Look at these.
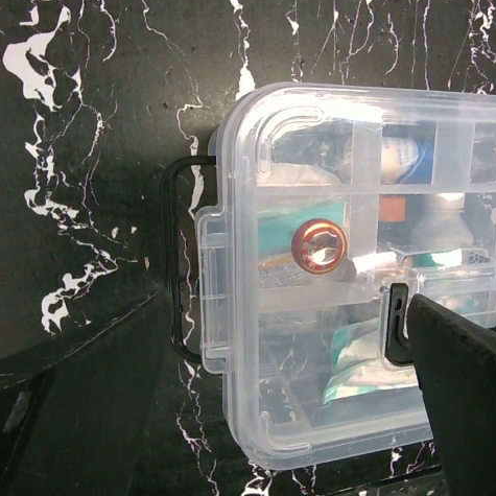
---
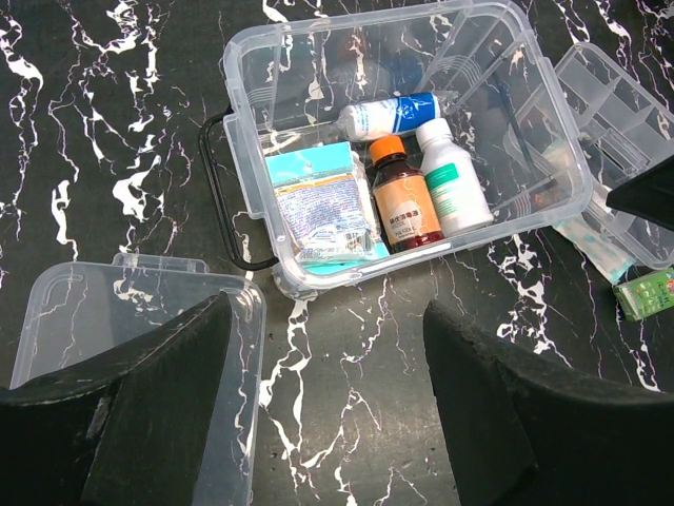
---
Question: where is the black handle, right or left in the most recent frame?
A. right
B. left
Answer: B. left

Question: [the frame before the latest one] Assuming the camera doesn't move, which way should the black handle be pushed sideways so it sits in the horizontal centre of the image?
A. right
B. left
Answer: B. left

